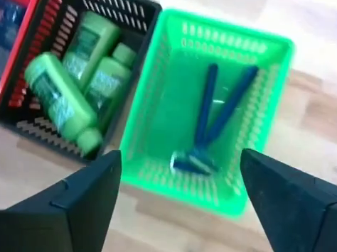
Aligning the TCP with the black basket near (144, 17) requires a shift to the left.
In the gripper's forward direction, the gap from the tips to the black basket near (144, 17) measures 5.7 inches.
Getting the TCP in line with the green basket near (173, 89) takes 0.0 inches left and 0.1 inches up.
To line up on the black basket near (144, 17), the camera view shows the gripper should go up.
